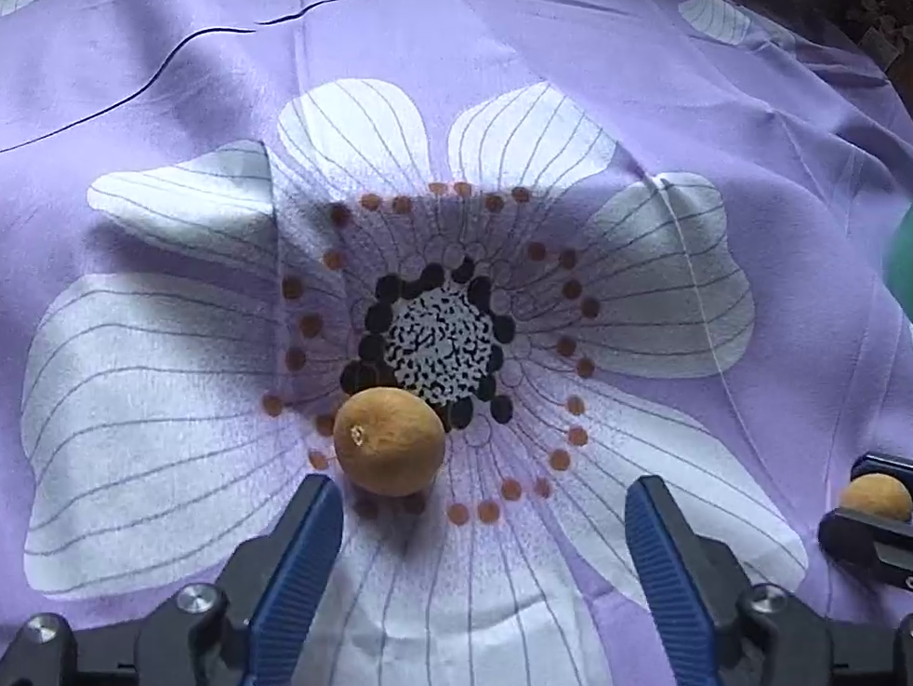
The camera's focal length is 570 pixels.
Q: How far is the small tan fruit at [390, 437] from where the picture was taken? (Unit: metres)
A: The camera is 0.131m from the small tan fruit at [390, 437].
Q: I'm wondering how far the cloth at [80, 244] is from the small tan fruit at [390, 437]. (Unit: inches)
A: Close to 3.9in.
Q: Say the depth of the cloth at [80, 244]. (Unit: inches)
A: The camera is 4.8in from the cloth at [80, 244].
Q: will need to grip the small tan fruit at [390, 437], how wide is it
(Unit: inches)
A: Maybe 1.1in.
